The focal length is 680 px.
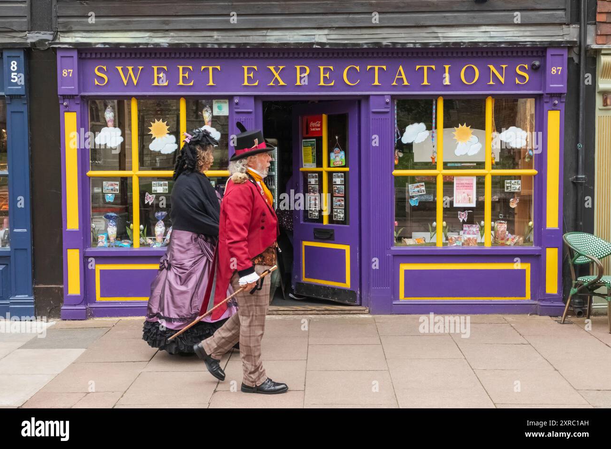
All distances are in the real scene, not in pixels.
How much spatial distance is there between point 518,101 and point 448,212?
1553mm

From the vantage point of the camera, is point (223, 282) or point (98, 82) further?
point (98, 82)

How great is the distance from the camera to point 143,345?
22.7ft

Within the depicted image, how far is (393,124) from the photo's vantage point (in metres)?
8.06

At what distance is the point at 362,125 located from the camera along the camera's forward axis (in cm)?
810

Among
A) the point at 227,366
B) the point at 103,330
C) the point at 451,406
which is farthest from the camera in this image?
the point at 103,330

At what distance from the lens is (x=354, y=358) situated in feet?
21.0

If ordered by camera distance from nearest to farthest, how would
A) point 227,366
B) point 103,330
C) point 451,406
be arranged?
point 451,406 < point 227,366 < point 103,330

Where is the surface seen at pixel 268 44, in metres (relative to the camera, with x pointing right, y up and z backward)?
(-0.42, 2.06, -7.81)

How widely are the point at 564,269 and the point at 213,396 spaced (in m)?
4.73

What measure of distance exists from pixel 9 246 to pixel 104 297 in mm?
1341

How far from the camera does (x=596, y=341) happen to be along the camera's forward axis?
696 cm

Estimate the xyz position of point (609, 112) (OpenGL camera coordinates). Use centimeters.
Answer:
(356, 131, -796)

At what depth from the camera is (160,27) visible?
7.94 metres

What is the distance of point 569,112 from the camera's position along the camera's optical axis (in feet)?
26.2

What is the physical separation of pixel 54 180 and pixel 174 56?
204cm

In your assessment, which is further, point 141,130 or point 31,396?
point 141,130

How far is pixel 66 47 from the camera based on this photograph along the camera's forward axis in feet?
25.6

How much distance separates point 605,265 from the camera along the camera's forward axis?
8088 millimetres

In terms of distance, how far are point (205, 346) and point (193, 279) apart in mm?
949

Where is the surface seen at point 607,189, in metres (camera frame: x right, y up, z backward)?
(3.56, 0.42, -8.03)
